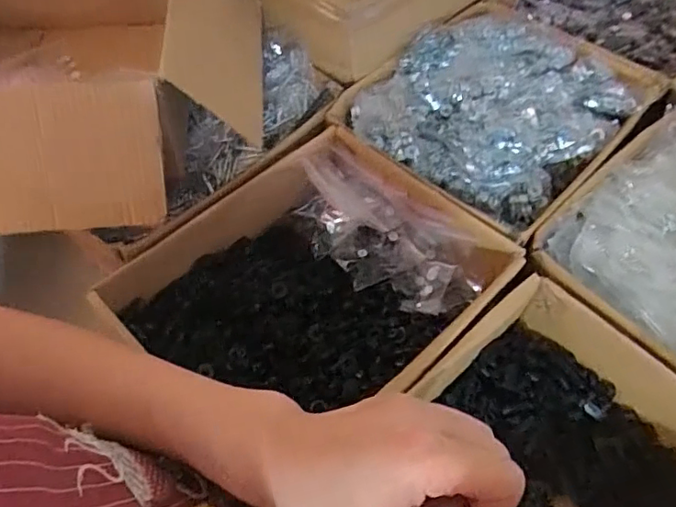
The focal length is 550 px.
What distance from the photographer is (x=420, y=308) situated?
0.566 m

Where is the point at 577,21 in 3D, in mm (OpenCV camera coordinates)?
(347, -337, 823)

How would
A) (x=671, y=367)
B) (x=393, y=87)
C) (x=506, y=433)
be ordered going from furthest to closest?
(x=393, y=87)
(x=506, y=433)
(x=671, y=367)

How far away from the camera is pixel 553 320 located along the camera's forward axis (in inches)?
19.95

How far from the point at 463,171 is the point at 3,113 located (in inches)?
17.60

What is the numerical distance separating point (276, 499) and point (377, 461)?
57 millimetres

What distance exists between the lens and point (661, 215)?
551 millimetres

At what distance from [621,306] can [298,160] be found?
1.088ft

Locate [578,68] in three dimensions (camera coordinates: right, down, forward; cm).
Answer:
(27.8, -21.5, 65.7)

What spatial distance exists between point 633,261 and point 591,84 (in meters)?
0.241

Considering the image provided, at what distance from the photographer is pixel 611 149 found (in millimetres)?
599

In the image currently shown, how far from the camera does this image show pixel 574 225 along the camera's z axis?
0.539m

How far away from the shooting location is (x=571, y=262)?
1.710ft

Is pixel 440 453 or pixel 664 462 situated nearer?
pixel 440 453

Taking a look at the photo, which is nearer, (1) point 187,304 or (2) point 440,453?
(2) point 440,453

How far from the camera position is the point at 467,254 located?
1.860 feet

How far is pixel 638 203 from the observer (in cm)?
55.9

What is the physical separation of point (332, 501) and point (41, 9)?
66.2 centimetres

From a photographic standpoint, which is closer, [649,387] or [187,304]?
[649,387]

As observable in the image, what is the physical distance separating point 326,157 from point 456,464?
409 mm

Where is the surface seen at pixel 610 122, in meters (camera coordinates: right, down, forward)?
(0.298, -0.144, 0.622)

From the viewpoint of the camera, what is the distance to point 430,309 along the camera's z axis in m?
0.562

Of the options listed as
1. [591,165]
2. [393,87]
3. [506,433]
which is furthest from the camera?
[393,87]
